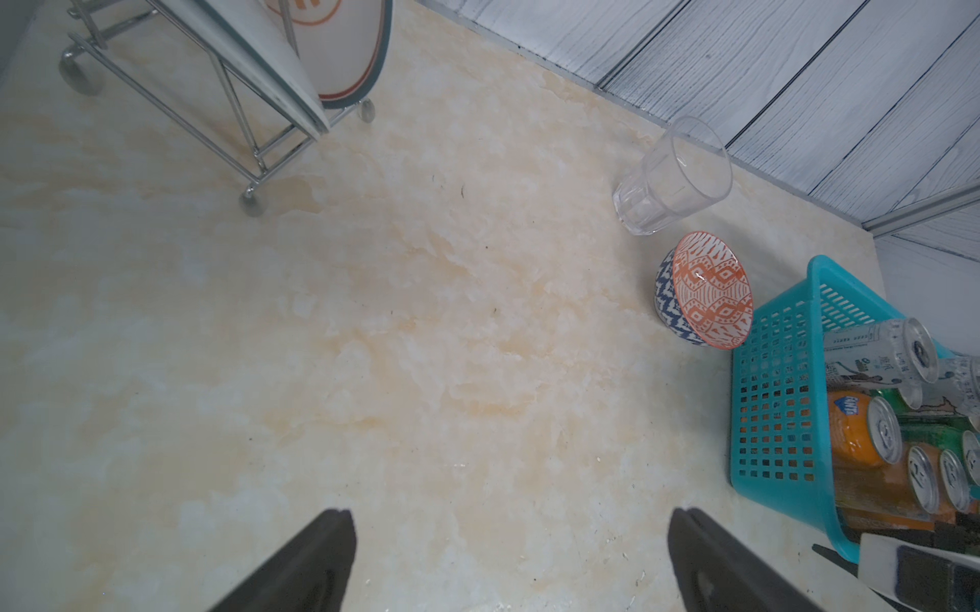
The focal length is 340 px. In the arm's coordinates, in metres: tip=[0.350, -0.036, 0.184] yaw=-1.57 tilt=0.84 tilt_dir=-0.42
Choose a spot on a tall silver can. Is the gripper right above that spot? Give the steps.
Tall silver can: pixel (876, 355)
Going straight down, the gripper lands at: (401, 461)
Offset right in the picture: about 0.412 m
Offset up in the picture: about 0.082 m
Picture right, in the arm's axes = (cos(yaw), sin(yaw)) = (cos(-1.57), sin(-1.57)) = (0.001, -1.000)
Picture up, in the arm's axes = (-sin(yaw), cos(yaw)) = (1.000, 0.001)
Move = offset right * picture right + offset up * picture up = 0.412 * (0.001, -1.000) + 0.082 * (1.000, 0.001) = (0.082, -0.412) m
New position = tip + move = (0.350, -0.036) + (0.082, -0.412) = (0.432, -0.448) m
Distance to move = sqrt(0.082^2 + (-0.412)^2) = 0.420 m
Lined up (within 0.02 m)? 0.420 >= 0.02, so no
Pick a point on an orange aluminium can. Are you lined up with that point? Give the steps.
Orange aluminium can: pixel (865, 436)
Going straight down, the gripper lands at: (401, 461)
Offset right in the picture: about 0.393 m
Offset up in the picture: about 0.014 m
Picture right, in the arm's axes = (cos(yaw), sin(yaw)) = (cos(-1.57), sin(-1.57)) = (0.001, -1.000)
Picture up, in the arm's axes = (-sin(yaw), cos(yaw)) = (1.000, 0.001)
Move = offset right * picture right + offset up * picture up = 0.393 * (0.001, -1.000) + 0.014 * (1.000, 0.001) = (0.014, -0.393) m
New position = tip + move = (0.350, -0.036) + (0.014, -0.393) = (0.364, -0.429) m
Distance to move = sqrt(0.014^2 + (-0.393)^2) = 0.393 m
Lined up (within 0.02 m)? 0.393 >= 0.02, so no
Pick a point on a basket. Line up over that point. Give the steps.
Basket: pixel (781, 428)
Going straight down, the gripper lands at: (401, 461)
Offset right in the picture: about 0.338 m
Offset up in the picture: about 0.021 m
Picture right, in the arm's axes = (cos(yaw), sin(yaw)) = (cos(-1.57), sin(-1.57)) = (0.001, -1.000)
Picture up, in the arm's axes = (-sin(yaw), cos(yaw)) = (1.000, 0.001)
Move = offset right * picture right + offset up * picture up = 0.338 * (0.001, -1.000) + 0.021 * (1.000, 0.001) = (0.021, -0.338) m
New position = tip + move = (0.350, -0.036) + (0.021, -0.338) = (0.371, -0.374) m
Distance to move = sqrt(0.021^2 + (-0.338)^2) = 0.339 m
Already lined up (within 0.02 m)? 0.339 >= 0.02, so no
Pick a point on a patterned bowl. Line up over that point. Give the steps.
Patterned bowl: pixel (702, 281)
Going straight down, the gripper lands at: (401, 461)
Offset right in the picture: about 0.297 m
Offset up in the picture: about 0.162 m
Picture right, in the arm's axes = (cos(yaw), sin(yaw)) = (cos(-1.57), sin(-1.57)) = (0.001, -1.000)
Picture up, in the arm's axes = (-sin(yaw), cos(yaw)) = (1.000, 0.001)
Move = offset right * picture right + offset up * picture up = 0.297 * (0.001, -1.000) + 0.162 * (1.000, 0.001) = (0.162, -0.297) m
New position = tip + move = (0.350, -0.036) + (0.162, -0.297) = (0.512, -0.333) m
Distance to move = sqrt(0.162^2 + (-0.297)^2) = 0.338 m
Already lined up (within 0.02 m)? 0.338 >= 0.02, so no
